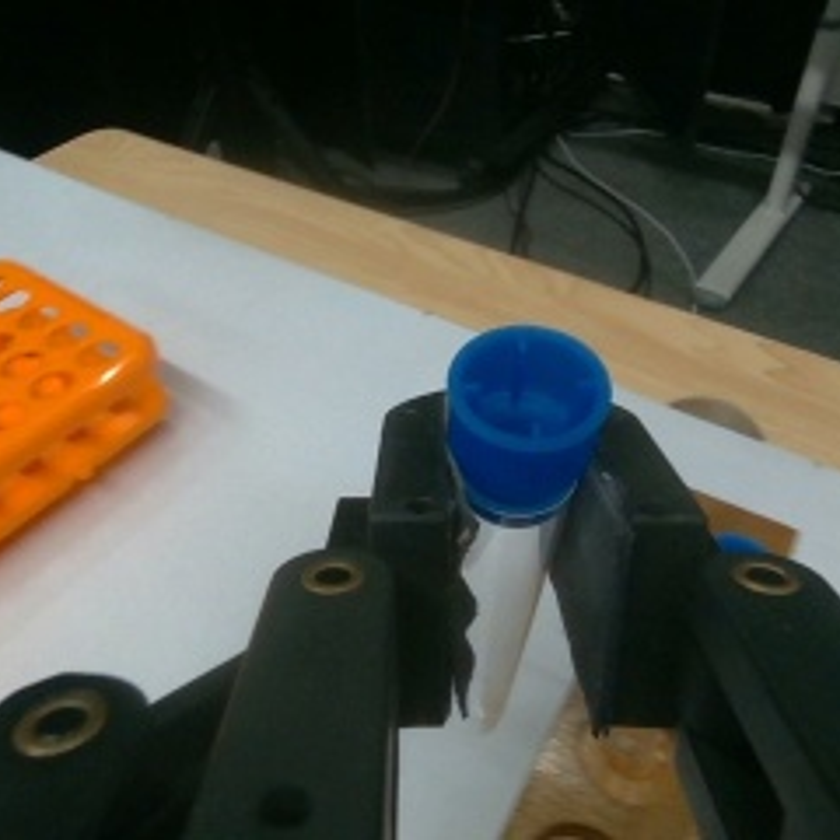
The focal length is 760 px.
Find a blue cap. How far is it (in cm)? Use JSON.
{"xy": [526, 379], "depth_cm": 8.4}
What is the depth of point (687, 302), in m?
1.429
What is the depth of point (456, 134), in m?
1.582
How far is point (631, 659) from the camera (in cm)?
7.8
